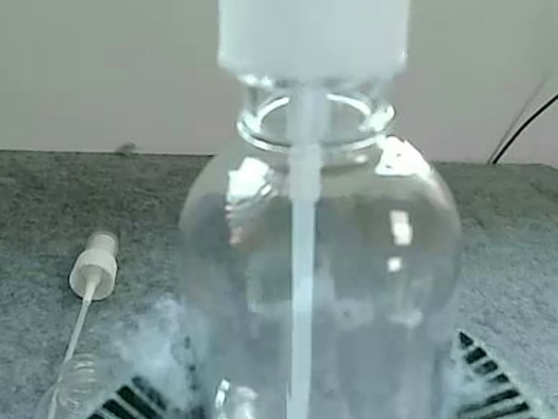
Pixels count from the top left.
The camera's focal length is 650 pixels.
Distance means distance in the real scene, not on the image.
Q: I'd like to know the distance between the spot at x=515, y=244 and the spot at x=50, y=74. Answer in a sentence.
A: The vector from the spot at x=515, y=244 to the spot at x=50, y=74 has a length of 378 millimeters.
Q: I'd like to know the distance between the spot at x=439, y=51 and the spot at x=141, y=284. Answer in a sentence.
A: The vector from the spot at x=439, y=51 to the spot at x=141, y=284 has a length of 340 millimeters.
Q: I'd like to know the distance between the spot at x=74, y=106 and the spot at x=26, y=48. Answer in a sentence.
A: The vector from the spot at x=74, y=106 to the spot at x=26, y=48 has a length of 50 millimeters.
